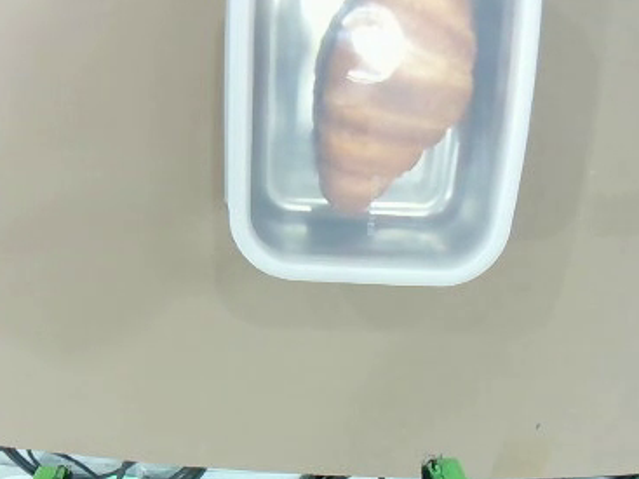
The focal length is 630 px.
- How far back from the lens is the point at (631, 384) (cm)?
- 41.2 centimeters
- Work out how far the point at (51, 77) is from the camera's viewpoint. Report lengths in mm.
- 311 millimeters
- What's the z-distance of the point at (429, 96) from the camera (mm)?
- 279 millimeters
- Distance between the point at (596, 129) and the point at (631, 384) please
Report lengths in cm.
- 19.0 centimeters
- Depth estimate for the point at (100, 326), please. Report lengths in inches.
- 14.6 inches
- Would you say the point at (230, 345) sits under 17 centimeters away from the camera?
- no
